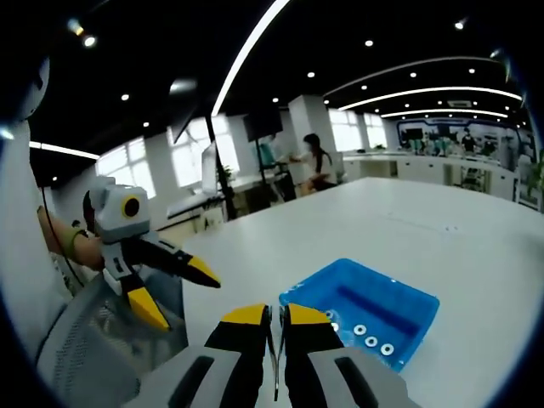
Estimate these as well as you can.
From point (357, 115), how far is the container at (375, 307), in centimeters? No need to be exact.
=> Looks like 644 centimeters.
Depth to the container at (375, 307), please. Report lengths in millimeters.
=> That's 198 millimeters.
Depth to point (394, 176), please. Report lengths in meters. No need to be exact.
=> The camera is 3.22 meters from point (394, 176).
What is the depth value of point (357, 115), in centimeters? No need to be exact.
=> Roughly 485 centimeters.
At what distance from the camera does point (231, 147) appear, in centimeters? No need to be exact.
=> 405 centimeters, roughly.
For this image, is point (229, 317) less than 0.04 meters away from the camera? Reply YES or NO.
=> NO
